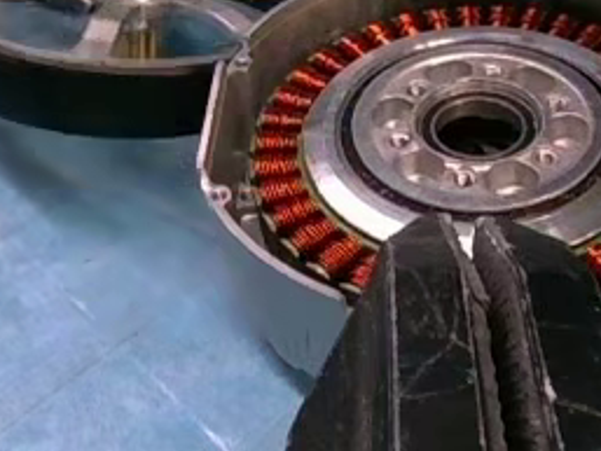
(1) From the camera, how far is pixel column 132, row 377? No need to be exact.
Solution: Depth: 17 centimeters.
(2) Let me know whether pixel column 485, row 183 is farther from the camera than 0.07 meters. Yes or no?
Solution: yes
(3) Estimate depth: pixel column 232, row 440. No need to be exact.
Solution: That's 15 centimeters.
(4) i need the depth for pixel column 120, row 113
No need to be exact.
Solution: Roughly 17 centimeters from the viewpoint.
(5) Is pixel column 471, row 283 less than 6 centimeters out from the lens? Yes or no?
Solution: no
